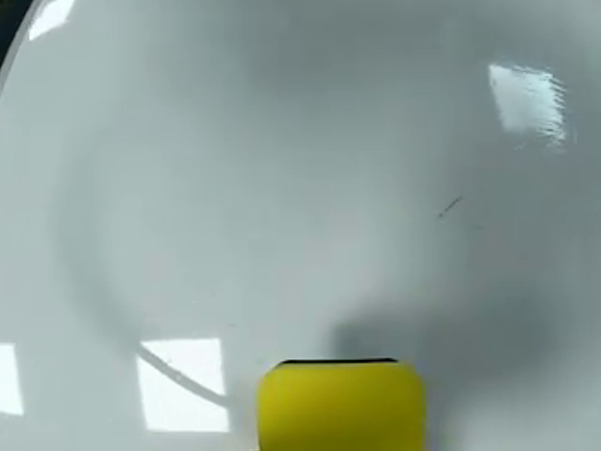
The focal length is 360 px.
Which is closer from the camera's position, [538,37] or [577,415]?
[577,415]

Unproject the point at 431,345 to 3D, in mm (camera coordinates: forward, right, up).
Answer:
(159, 63, -56)

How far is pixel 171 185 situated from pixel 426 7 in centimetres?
19.5

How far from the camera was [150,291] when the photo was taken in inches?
6.89

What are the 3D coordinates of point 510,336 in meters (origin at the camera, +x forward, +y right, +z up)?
(0.157, 0.108, -0.053)

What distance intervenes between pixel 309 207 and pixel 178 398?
117 millimetres

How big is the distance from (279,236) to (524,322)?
13.4 centimetres

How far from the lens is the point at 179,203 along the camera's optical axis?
0.183m

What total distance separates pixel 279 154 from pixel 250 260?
56mm

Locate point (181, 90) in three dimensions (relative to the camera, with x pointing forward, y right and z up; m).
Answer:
(0.199, -0.071, 0.083)

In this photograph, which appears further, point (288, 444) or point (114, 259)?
point (114, 259)

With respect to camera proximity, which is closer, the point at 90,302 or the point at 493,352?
the point at 493,352

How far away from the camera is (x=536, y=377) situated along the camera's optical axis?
0.494 ft

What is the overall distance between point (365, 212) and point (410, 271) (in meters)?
0.036

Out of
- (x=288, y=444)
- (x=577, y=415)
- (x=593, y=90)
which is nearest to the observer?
(x=288, y=444)

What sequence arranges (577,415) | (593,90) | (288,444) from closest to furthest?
(288,444), (577,415), (593,90)

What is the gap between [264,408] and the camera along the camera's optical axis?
9.0 centimetres

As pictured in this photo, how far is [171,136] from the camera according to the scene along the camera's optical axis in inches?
7.58

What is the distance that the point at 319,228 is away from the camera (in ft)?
0.575

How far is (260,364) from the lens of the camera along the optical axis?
6.43 inches

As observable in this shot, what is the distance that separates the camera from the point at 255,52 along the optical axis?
0.201 metres

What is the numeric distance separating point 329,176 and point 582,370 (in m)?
0.181

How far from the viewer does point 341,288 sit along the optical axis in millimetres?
168
